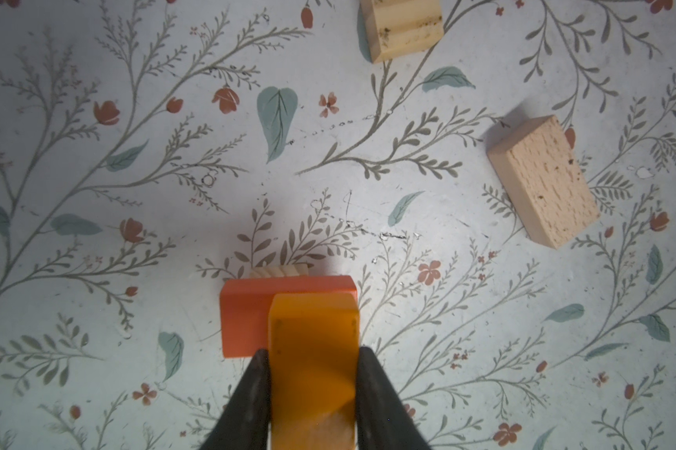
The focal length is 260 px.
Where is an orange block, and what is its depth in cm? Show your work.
Pixel: (313, 322)
Edge pixels: (270, 371), (356, 371)
Size in pixels = 356 - 270 = 86 px
True size: about 2.7 cm
Depth = focal length * true size / size in pixels = 260 * 2.7 / 86 = 8.2 cm
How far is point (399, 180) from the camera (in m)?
0.142
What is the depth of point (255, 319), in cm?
11.5
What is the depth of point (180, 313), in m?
0.144
